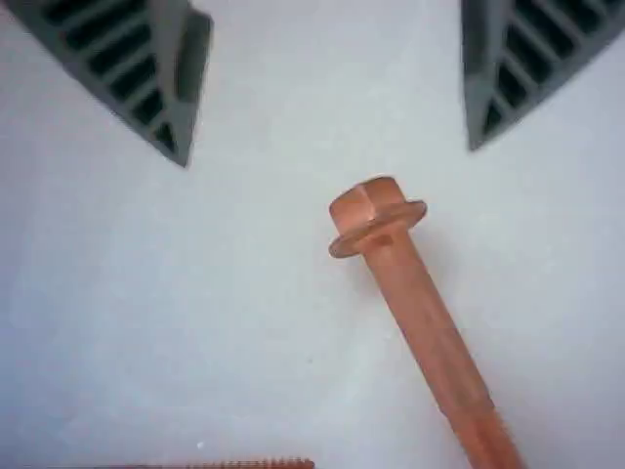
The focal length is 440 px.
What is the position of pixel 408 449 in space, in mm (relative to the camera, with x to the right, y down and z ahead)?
(56, 116, 234)

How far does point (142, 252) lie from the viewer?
0.653ft

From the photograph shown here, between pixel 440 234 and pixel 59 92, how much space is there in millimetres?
167

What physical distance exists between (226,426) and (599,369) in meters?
0.188

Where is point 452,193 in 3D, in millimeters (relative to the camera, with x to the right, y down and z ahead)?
(64, -15, 188)

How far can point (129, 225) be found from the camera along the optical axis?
19.5 centimetres

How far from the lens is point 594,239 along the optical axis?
7.63 inches

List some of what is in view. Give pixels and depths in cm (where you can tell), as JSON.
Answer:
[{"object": "copper bolt", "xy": [419, 313]}, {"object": "white foam sheet", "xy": [147, 293], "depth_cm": 20.6}]

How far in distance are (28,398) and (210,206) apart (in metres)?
0.144

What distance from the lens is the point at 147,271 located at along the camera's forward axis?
20.2cm

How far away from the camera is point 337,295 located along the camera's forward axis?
0.674ft

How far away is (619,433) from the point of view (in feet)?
0.751

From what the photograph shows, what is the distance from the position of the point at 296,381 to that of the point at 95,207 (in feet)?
0.409

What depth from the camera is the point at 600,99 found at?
0.569ft

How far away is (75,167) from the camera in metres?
0.186
